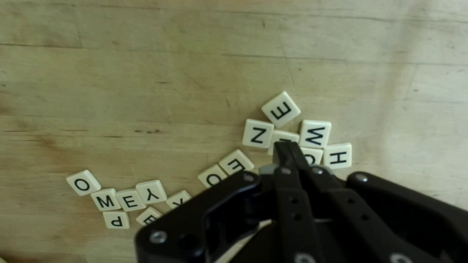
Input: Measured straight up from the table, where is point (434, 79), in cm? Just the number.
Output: 0.0
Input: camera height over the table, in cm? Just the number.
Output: 16.1
